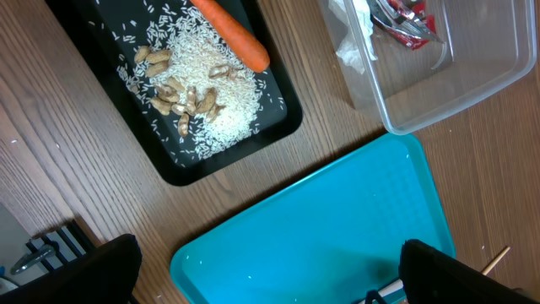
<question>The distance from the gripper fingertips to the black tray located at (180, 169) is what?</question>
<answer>Approximately 28.9 centimeters.</answer>
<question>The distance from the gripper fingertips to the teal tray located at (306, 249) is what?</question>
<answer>Approximately 36.1 centimeters.</answer>
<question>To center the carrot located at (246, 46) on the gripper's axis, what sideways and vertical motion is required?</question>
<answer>2.8 centimeters to the left; 4.4 centimeters up.</answer>
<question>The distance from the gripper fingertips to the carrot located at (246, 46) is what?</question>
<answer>Approximately 26.5 centimeters.</answer>
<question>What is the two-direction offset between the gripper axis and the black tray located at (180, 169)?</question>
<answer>11.8 centimeters to the left; 10.5 centimeters down.</answer>
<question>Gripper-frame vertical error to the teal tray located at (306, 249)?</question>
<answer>25.4 centimeters down.</answer>
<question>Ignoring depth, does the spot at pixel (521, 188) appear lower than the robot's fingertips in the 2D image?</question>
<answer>No.</answer>
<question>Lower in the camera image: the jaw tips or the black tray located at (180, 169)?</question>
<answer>The jaw tips.</answer>
